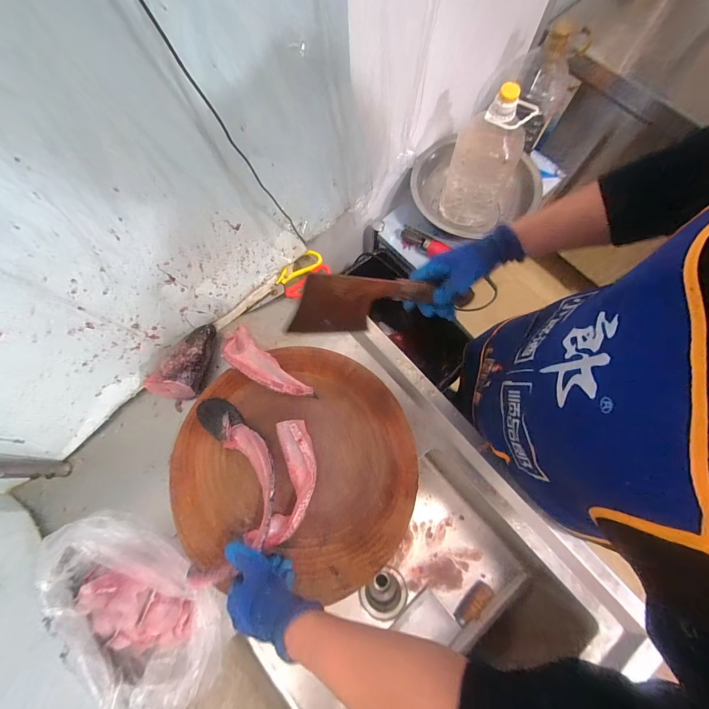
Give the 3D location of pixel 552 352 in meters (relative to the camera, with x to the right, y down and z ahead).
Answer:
(0.222, -0.002, 0.366)

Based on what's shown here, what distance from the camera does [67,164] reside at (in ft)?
1.299

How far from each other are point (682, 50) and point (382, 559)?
6.112 feet

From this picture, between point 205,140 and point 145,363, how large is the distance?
432mm

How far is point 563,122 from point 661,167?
101.3 centimetres

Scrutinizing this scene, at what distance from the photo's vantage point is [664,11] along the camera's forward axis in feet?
3.577

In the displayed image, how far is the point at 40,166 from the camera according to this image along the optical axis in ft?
1.246

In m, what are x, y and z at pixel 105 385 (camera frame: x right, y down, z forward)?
(-0.486, 0.060, 0.637)

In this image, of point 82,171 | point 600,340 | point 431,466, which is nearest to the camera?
point 600,340

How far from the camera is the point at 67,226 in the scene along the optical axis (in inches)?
17.26

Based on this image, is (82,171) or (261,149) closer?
(82,171)

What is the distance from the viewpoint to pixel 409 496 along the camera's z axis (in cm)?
53.7

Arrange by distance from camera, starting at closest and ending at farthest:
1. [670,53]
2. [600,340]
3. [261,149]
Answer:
[600,340] < [261,149] < [670,53]

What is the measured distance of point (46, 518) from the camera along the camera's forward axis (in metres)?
0.633

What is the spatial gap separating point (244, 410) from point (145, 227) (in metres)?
0.338

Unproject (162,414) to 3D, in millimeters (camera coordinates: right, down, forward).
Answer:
(-400, 124, 679)

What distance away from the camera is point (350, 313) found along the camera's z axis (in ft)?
1.634

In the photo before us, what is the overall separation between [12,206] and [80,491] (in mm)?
539

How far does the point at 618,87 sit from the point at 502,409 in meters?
1.203

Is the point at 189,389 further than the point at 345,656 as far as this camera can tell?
Yes

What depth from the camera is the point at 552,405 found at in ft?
1.106

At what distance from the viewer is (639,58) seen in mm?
1136

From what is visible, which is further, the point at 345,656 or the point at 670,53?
the point at 670,53
